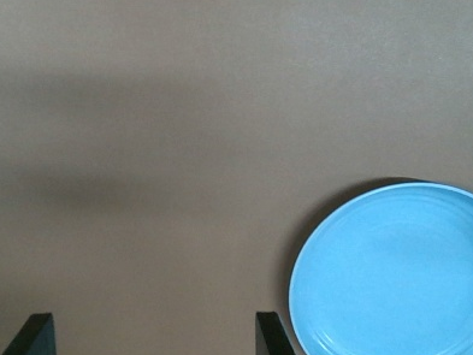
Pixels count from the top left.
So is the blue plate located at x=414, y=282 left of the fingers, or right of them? right
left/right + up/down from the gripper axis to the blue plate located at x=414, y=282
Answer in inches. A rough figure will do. right 8, down 3
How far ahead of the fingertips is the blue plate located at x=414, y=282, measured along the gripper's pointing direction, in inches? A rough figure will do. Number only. 9
